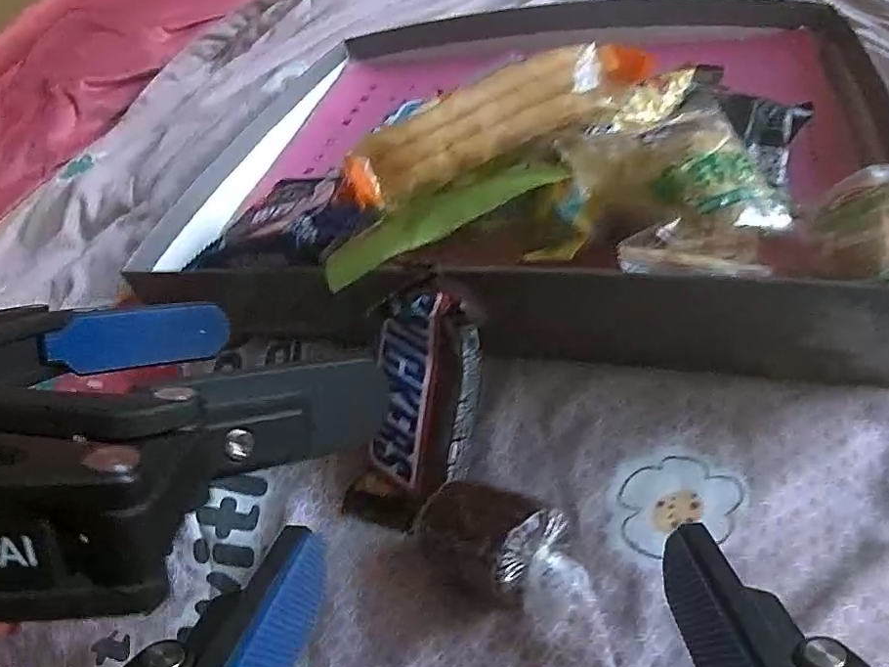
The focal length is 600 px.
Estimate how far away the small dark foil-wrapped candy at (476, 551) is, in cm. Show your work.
Actual span ≈ 2.5 cm
Endpoints: (460, 584), (507, 491)
Span in the image = √((507 - 460)² + (584 - 491)²) = 104 px
Depth = focal length · actual span / span in the image = 600 · 2.5 / 104 = 14.4 cm
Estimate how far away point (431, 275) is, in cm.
16.2
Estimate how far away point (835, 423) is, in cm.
14.8
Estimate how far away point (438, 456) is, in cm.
16.2
